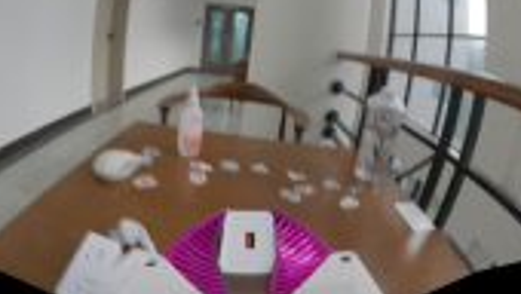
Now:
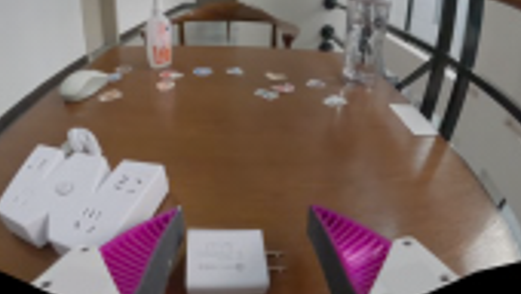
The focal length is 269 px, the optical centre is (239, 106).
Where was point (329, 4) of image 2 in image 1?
[336, 89]
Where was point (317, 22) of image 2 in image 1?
[323, 107]
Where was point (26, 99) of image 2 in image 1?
[27, 137]
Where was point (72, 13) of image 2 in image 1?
[82, 61]
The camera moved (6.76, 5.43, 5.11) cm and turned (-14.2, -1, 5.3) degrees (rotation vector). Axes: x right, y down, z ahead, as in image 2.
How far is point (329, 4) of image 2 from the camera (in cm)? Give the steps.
Match in image 1: (336, 89)
Lens distortion: too large to triangulate
Depth ~ 141.4 cm
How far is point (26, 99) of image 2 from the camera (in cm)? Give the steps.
Match in image 1: (27, 137)
Lens distortion: too large to triangulate
Depth ~ 186.1 cm
